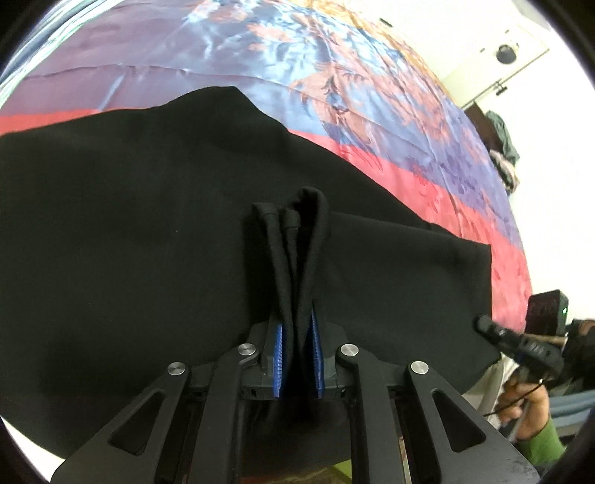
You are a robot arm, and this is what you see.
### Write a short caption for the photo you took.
A gripper grasps a piece of clothing on a brightly patterned cover.

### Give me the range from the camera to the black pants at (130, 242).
Approximately 10 cm

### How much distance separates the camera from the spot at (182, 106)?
Approximately 12 cm

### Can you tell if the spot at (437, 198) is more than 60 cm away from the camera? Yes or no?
No

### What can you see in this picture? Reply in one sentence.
My gripper's two black jaws are pinching a fold of black cloth spread over a colorful, shiny, patterned fabric, and at the right a hand is holding another black device.

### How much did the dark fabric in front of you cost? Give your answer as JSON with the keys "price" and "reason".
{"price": null, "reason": "The photo shows no price tag or label, so I can't tell what the fabric cost."}

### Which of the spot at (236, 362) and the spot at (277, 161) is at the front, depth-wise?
The spot at (236, 362)

